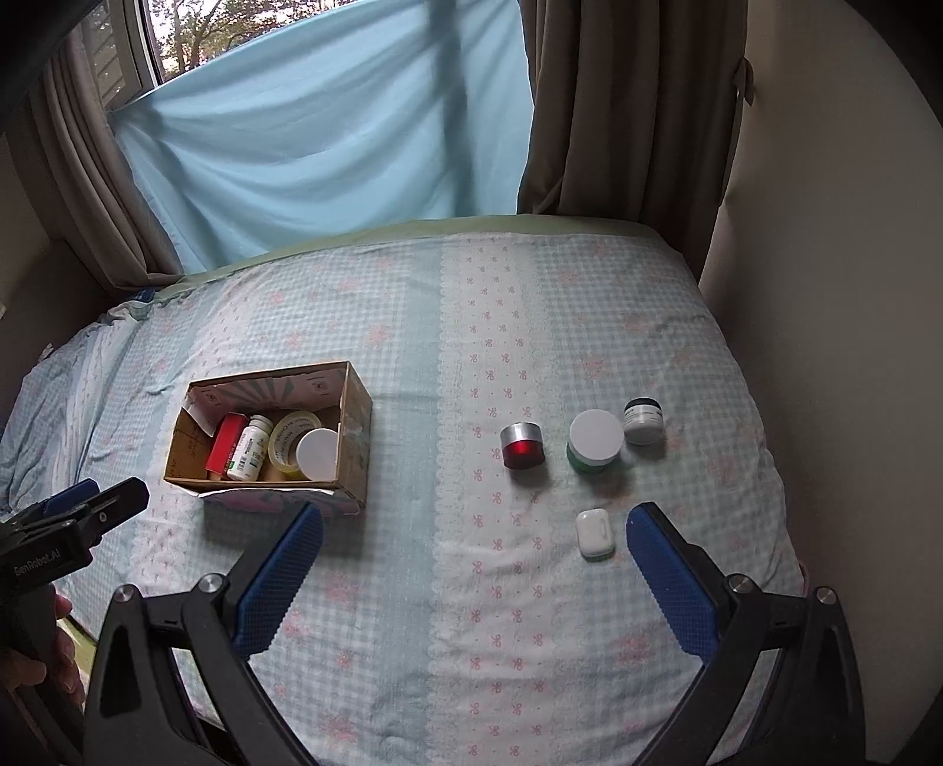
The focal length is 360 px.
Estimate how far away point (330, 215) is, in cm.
93.2
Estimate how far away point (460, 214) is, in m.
0.964
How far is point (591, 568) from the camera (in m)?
0.381
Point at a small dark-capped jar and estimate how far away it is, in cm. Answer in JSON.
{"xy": [644, 422], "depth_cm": 41.8}
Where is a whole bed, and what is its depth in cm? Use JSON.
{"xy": [413, 590], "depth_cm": 38.9}
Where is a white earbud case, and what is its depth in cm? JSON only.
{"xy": [596, 534], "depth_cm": 38.8}
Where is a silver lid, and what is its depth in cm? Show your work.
Position in the image: (521, 432)
Edge pixels: (500, 437), (540, 431)
Apparent size = sqrt((540 - 500)^2 + (437 - 431)^2) = 40 px
True size: about 4.9 cm
Distance from the camera = focal length * true size / apparent size = 360 * 4.9 / 40 = 44.1 cm
